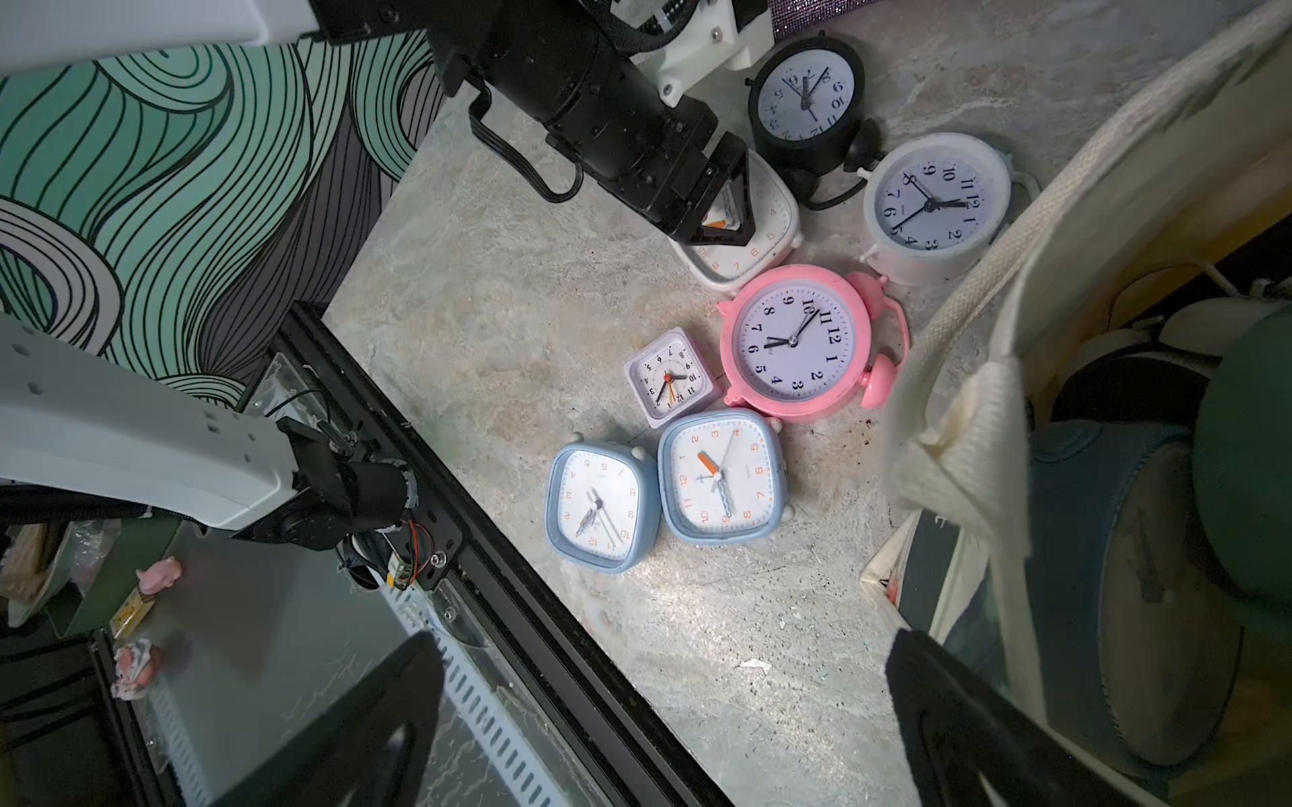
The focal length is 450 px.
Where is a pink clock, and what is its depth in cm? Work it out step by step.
Position in the image: (796, 329)
Edges: (806, 265), (822, 417)
Size in the image = sqrt((822 - 806)**2 + (417 - 265)**2) = 153 px
Actual size ~ 10.6 cm
Distance = focal length * actual size / size in the image = 450 * 10.6 / 153 = 31.2 cm
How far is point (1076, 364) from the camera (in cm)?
26.6
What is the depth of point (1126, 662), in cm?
15.9
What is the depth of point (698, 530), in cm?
34.2
